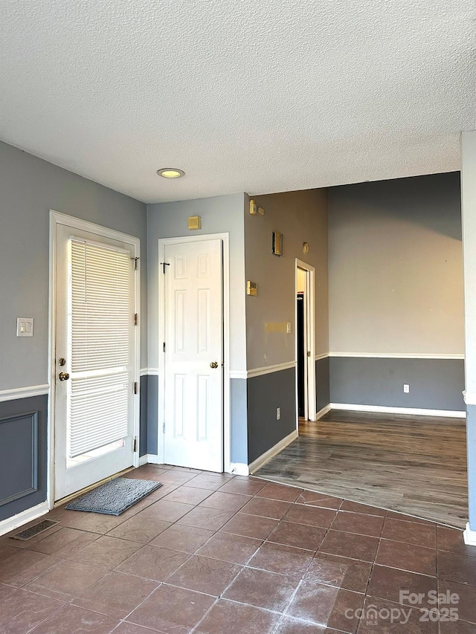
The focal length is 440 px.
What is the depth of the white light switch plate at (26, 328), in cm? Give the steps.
Edge pixels: (25, 317), (25, 337)
Real size ≈ 13.0 cm
Size in the image = 337 − 317 = 20 px
Depth = focal length × real size ÷ size in the image = 440 × 13.0 ÷ 20 = 286.0 cm
